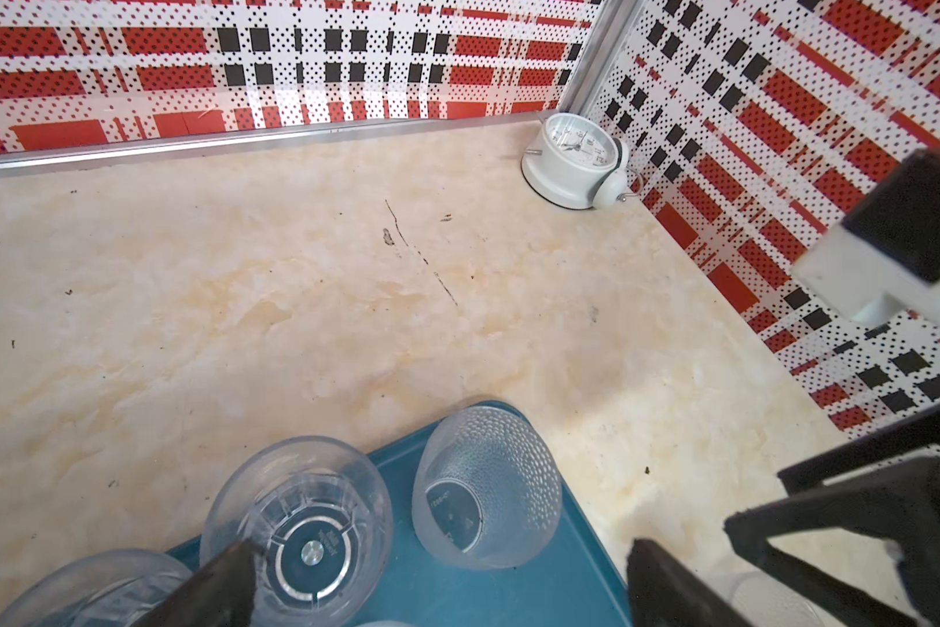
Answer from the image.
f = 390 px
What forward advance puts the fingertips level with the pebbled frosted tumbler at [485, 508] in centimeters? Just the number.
14.4
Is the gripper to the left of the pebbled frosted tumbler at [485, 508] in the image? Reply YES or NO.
YES
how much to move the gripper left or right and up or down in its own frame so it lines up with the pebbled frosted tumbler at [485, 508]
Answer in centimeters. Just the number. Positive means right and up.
[3.5, -14.6]
